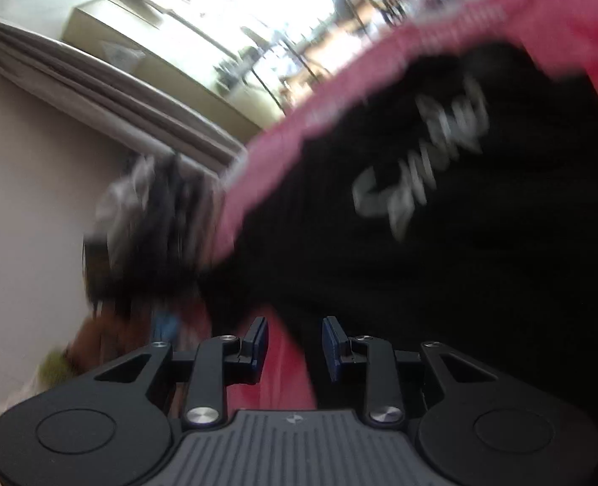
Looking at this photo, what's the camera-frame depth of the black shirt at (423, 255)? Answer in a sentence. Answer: The black shirt at (423, 255) has a depth from the camera of 21.0 cm.
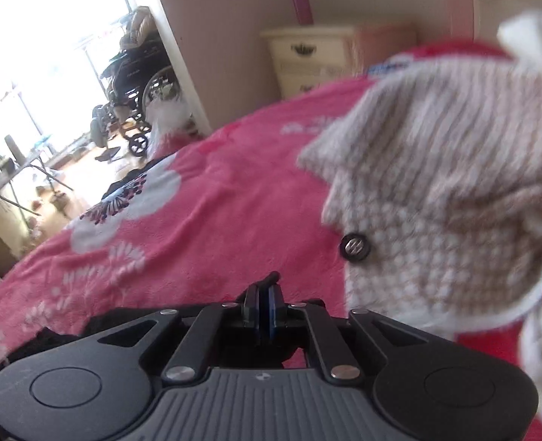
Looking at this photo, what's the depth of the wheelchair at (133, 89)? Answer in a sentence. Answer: The wheelchair at (133, 89) has a depth from the camera of 141.1 cm.
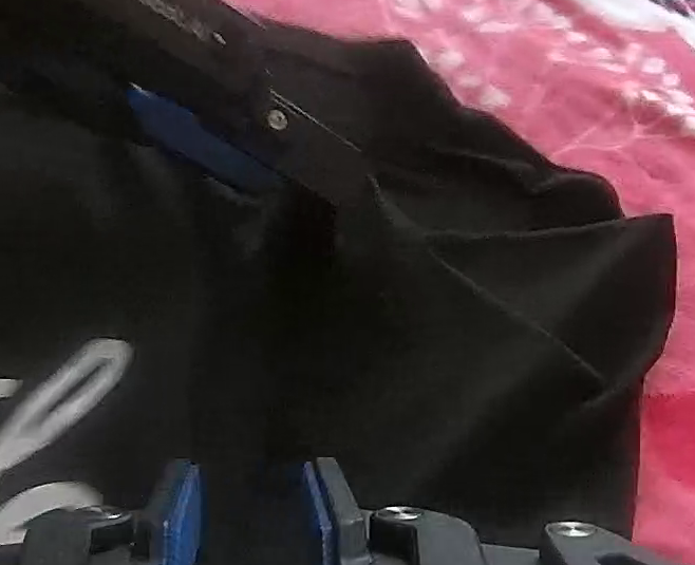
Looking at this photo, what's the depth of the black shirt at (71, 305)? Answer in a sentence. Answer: The black shirt at (71, 305) has a depth from the camera of 22.5 cm.
